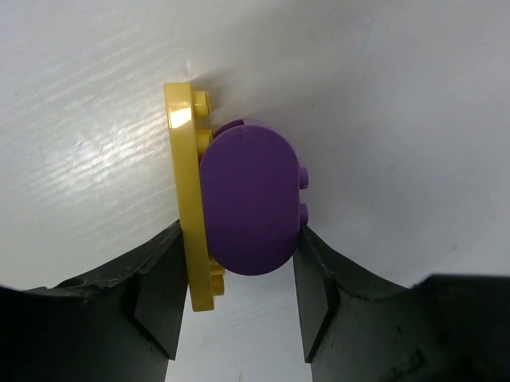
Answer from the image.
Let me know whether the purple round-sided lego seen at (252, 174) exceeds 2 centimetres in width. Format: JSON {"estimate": true}
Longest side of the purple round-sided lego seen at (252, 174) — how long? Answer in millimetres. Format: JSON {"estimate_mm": 61}
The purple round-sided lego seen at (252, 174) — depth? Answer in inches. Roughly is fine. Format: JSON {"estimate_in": 5}
